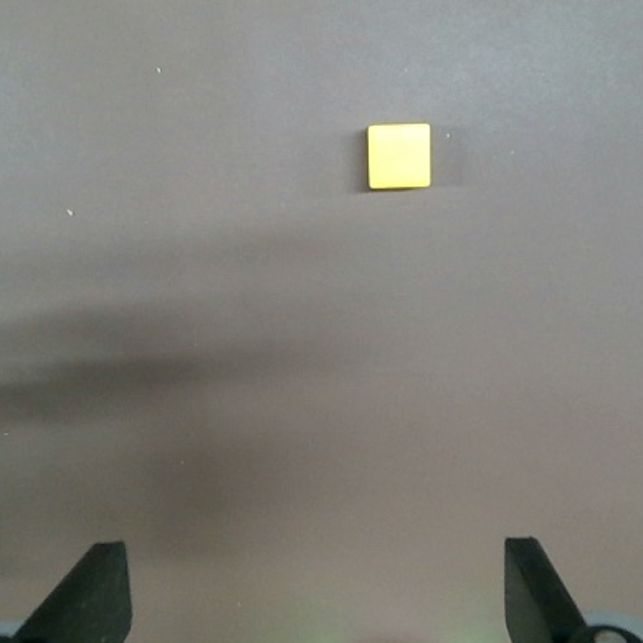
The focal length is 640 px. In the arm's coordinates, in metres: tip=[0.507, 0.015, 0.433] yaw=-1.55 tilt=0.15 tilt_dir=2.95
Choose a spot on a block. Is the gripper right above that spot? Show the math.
Block: at (397, 147)
Spot straight below the gripper: (357, 260)
Error right in the picture ≈ 0.035 m
Error up in the picture ≈ 0.099 m
Picture right, in the arm's axes = (cos(yaw), sin(yaw)) = (cos(-1.55), sin(-1.55)) = (0.021, -1.000)
Picture up, in the arm's axes = (-sin(yaw), cos(yaw)) = (1.000, 0.021)
Move = error right × picture right + error up × picture up = 0.035 × (0.021, -1.000) + 0.099 × (1.000, 0.021) = (0.100, -0.033) m
Goal = tip + move = (0.507, 0.015) + (0.100, -0.033) = (0.607, -0.018) m
Length of the move = √(0.100² + (-0.033)²) = 0.105 m
Lined up (within 0.02 m)? 0.105 ≥ 0.02, so no
